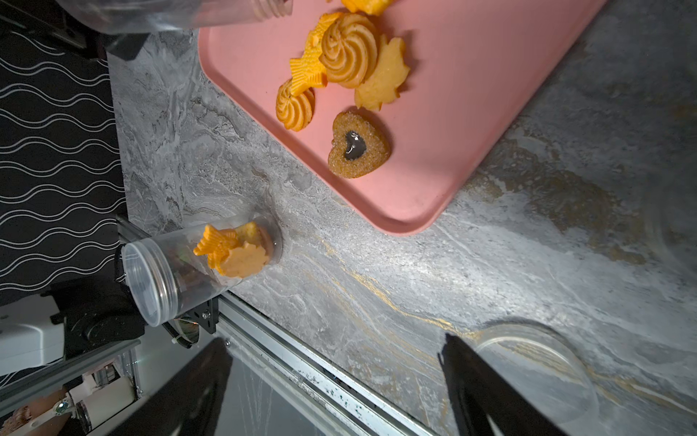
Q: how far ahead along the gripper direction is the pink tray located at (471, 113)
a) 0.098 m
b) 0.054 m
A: a)
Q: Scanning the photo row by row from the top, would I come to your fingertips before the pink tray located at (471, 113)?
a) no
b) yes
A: a)
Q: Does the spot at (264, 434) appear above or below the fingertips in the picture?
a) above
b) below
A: b)
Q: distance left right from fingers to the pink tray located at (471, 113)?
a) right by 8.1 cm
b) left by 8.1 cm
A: a)
